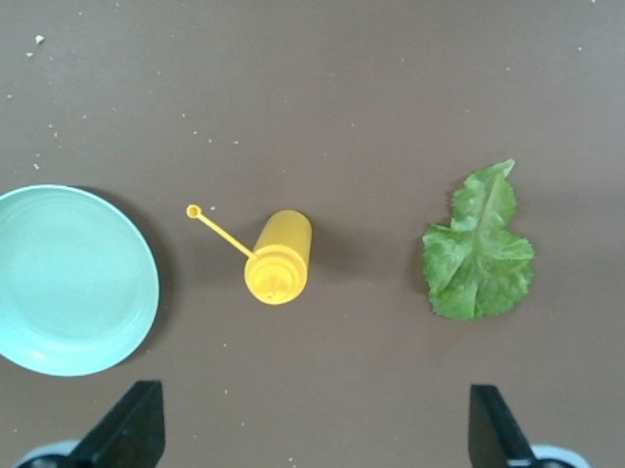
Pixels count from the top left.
Prompt: Compared with the right side of the image, does the left side show more or less of the green lettuce leaf?
Response: less

Prompt: If the green lettuce leaf and the yellow squeeze bottle @ (278,257) were swept leftward together in the camera's view, which of the yellow squeeze bottle @ (278,257) or the green lettuce leaf would be at the back, liable to be bumped from behind?
Response: the green lettuce leaf

Prompt: Does moving the mint-green plate @ (58,280) to the image centre require increasing its x-coordinate?
Response: yes

Prompt: Taking max over x of the image's centre point and the mint-green plate @ (58,280), which would be picked, the object or the centre?
Response: the centre

